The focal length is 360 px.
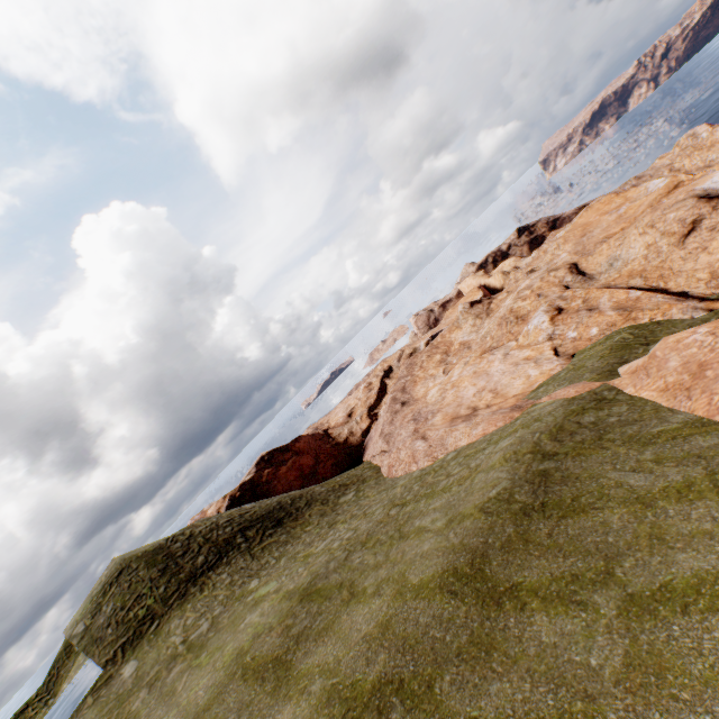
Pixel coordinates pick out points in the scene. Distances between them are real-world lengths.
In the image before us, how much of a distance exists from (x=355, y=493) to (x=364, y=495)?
2094 millimetres

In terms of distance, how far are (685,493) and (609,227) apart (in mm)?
36165

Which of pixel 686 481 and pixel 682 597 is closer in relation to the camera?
pixel 682 597

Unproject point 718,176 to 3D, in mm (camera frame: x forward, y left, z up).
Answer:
(23859, -23822, 12116)

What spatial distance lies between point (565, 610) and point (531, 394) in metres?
15.6

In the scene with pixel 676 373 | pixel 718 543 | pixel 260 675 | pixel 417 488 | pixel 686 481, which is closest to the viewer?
pixel 718 543

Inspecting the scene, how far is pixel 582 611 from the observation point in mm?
7125

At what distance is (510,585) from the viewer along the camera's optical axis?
870 cm

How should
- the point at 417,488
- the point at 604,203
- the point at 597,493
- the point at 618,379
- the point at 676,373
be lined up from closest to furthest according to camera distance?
1. the point at 597,493
2. the point at 676,373
3. the point at 618,379
4. the point at 417,488
5. the point at 604,203

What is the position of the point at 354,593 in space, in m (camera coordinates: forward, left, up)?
(12.68, 0.18, -8.26)

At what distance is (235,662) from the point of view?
506 inches

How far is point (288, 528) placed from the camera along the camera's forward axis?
25859mm

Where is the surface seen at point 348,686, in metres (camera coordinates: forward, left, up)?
(8.29, 0.25, -7.55)

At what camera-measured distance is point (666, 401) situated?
1250 cm

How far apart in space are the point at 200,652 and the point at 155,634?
18.8 ft

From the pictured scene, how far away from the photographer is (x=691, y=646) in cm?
546

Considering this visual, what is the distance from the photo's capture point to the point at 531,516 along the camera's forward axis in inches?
417

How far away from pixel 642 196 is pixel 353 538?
41611mm

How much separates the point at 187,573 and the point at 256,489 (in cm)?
1652

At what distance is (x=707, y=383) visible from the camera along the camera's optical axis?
11.4 metres

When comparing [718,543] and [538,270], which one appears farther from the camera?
[538,270]

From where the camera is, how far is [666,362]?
44.2ft
